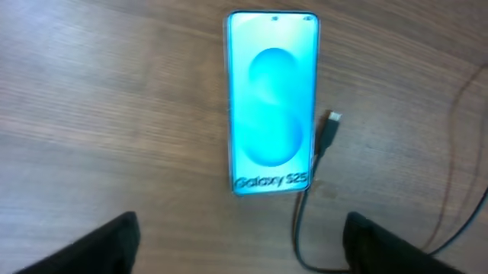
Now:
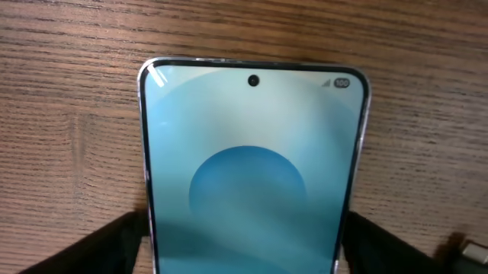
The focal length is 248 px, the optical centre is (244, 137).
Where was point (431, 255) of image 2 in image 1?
[319, 121]
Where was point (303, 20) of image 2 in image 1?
out of view
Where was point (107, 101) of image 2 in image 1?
[175, 22]
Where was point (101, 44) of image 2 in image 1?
out of view
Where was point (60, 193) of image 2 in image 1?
[138, 69]
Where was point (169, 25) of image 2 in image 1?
out of view
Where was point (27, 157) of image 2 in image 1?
[125, 46]
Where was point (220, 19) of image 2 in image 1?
out of view
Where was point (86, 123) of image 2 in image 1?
[162, 32]
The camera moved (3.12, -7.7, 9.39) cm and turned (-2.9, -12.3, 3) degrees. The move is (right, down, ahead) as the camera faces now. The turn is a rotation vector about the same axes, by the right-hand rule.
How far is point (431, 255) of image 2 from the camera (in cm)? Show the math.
In image 1: (319, 121)
Lens distortion: small
Without the rotation = (319, 121) rotated by (2.9, 12.3, -3) degrees = (381, 100)
Shift in y = 100 − 255 = -155 px
Pixels from centre = 100 − 137 = -37 px
Depth = (focal length × move down − pixels from centre × move ahead) / shift = (248 × (-7.7) − (-37) × 9.39) / (-155) = (-1909.6 − (-347.43)) / (-155) = -1562.17 / (-155) = 10.1 cm
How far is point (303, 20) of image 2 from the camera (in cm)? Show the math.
In image 1: out of view, so can't triangulate
Estimated depth ≈ 7.6 cm
